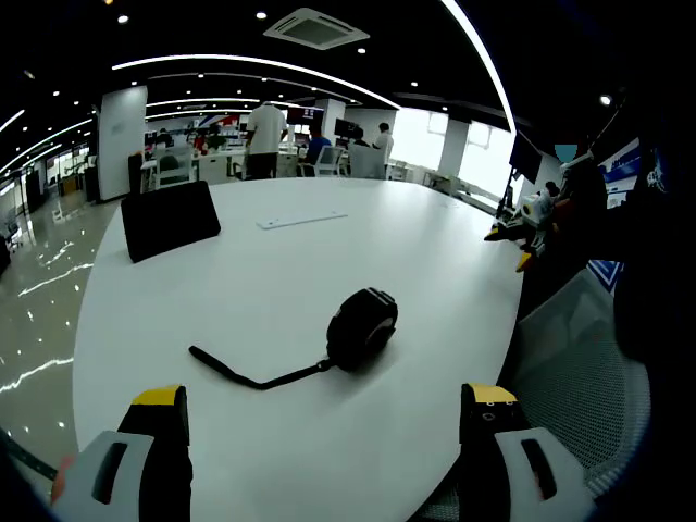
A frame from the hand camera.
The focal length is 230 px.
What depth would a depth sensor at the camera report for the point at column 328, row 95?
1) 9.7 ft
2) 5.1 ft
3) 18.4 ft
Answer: 3) 18.4 ft
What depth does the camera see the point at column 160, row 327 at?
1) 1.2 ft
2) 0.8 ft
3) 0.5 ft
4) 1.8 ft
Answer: 2) 0.8 ft
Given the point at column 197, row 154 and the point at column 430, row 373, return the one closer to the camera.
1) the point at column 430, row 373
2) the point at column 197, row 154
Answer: 1) the point at column 430, row 373
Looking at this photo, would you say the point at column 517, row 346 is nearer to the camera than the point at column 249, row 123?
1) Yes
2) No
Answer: 1) Yes
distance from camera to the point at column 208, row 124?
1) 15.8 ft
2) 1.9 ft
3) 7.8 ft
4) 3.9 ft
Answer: 1) 15.8 ft
